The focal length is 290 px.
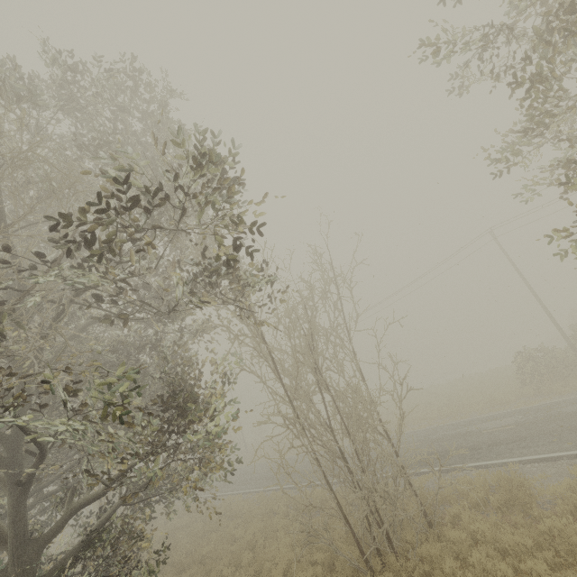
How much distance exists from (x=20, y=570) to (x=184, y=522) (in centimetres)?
1689

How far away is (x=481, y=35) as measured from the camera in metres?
4.99

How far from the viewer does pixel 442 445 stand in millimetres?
15336

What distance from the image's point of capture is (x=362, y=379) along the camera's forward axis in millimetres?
10789

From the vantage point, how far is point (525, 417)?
14734 millimetres

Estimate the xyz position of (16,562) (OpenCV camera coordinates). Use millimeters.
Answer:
(-5867, 5906, 6227)

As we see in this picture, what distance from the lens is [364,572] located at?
26.4 feet

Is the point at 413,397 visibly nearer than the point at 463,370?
Yes

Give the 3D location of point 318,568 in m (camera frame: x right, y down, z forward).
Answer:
(0.95, 8.82, 9.09)

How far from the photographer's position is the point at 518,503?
8.37 meters

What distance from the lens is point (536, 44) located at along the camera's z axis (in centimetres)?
534

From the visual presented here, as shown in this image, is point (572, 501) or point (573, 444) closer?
point (572, 501)

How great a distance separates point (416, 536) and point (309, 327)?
21.5 ft

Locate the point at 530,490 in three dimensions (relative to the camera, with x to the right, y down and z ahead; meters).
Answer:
(7.41, 6.19, 8.83)

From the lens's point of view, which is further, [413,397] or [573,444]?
[413,397]

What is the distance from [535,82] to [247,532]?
18789 millimetres

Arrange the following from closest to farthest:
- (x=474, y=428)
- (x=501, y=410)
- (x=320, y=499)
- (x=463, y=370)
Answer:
(x=320, y=499) < (x=474, y=428) < (x=501, y=410) < (x=463, y=370)

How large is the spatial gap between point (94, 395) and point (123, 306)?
4.77 meters

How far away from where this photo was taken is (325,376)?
37.0 ft

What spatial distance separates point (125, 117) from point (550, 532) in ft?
60.6

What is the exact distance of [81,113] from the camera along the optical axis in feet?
27.1

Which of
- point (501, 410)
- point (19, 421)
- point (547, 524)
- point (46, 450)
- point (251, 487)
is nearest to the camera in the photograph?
point (19, 421)
